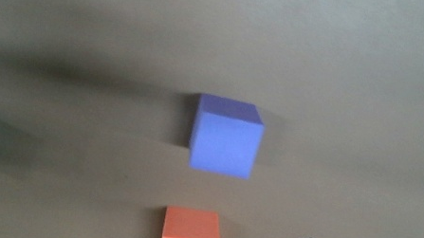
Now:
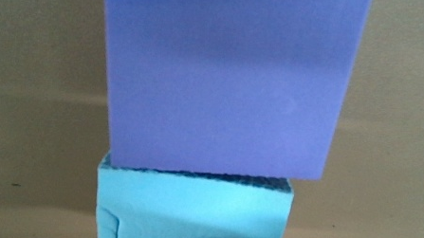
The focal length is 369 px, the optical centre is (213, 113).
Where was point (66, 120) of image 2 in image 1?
[158, 150]
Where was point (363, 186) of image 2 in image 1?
[274, 194]
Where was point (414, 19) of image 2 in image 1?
[293, 129]
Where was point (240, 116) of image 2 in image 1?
[230, 155]
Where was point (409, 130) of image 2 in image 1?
[292, 171]
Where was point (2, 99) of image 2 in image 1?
[135, 138]
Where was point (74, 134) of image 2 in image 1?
[159, 156]
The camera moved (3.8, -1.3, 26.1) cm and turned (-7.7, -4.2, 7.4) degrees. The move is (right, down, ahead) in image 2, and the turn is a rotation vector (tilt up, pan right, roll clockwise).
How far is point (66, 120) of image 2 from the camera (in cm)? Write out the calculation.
In image 1: (158, 150)
Lens distortion: small
Without the rotation = (158, 150) rotated by (7.7, 4.2, -7.4) degrees = (188, 105)
Shift in x = 188 − 66 = 122 px
Pixels from centre = 188 − 213 = -25 px
Depth = (focal length × move right − pixels from centre × move ahead) / shift = (369 × 3.8 − (-25) × 26.1) / 122 = (1402.2 − (-652.5)) / 122 = 2054.7 / 122 = 16.8 cm
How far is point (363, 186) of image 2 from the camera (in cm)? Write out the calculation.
In image 1: (274, 194)
Lens distortion: small
Without the rotation = (274, 194) rotated by (7.7, 4.2, -7.4) degrees = (308, 134)
Shift in x = 308 − 363 = -55 px
Pixels from centre = 308 − 213 = 95 px
Depth = (focal length × move right − pixels from centre × move ahead) / shift = (369 × 3.8 − 95 × 26.1) / (-55) = (1402.2 − 2479.5) / (-55) = -1077.3 / (-55) = 19.6 cm
